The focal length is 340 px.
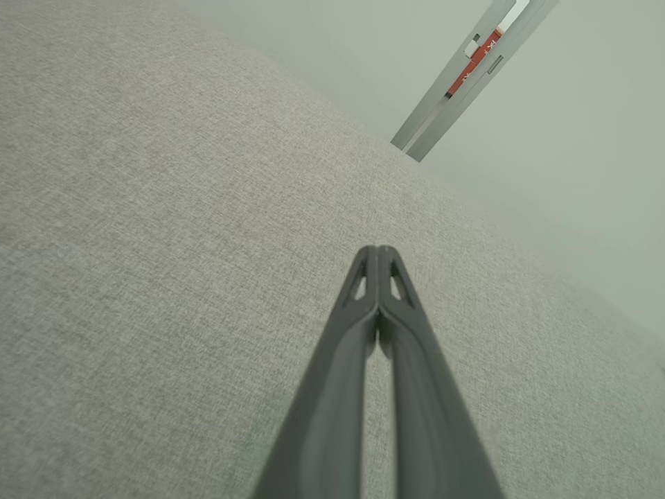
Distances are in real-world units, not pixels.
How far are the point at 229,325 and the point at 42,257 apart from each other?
0.275 ft

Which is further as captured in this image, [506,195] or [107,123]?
[506,195]

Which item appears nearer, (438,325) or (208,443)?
(208,443)

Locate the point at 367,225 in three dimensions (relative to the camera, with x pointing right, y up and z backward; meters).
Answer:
(0.028, 0.019, -0.266)

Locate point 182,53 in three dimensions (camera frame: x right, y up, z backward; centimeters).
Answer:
(-13.1, 17.2, -30.0)

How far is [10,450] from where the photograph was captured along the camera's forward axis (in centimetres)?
11.7

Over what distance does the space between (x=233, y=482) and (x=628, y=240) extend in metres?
0.922

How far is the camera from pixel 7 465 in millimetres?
115

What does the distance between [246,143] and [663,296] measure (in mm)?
1065

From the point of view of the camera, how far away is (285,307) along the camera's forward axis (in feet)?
0.626

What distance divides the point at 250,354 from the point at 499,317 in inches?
8.26

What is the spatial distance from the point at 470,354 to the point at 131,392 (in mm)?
201

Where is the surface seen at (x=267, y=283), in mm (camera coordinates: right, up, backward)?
(-36, -19, -194)

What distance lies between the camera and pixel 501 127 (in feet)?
2.067

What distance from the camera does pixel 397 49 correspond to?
1.921 ft

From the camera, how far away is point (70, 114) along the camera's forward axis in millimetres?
203

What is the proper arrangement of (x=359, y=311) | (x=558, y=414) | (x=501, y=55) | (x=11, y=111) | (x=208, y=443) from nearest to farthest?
1. (x=359, y=311)
2. (x=208, y=443)
3. (x=11, y=111)
4. (x=558, y=414)
5. (x=501, y=55)

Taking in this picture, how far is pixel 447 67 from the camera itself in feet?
1.928

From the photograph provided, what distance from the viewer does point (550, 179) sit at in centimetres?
66.5

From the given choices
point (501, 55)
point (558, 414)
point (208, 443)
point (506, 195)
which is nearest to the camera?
point (208, 443)

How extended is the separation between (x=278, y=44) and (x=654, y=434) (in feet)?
2.556

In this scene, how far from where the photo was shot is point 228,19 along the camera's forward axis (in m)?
0.620

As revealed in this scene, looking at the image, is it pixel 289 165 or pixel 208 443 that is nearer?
pixel 208 443
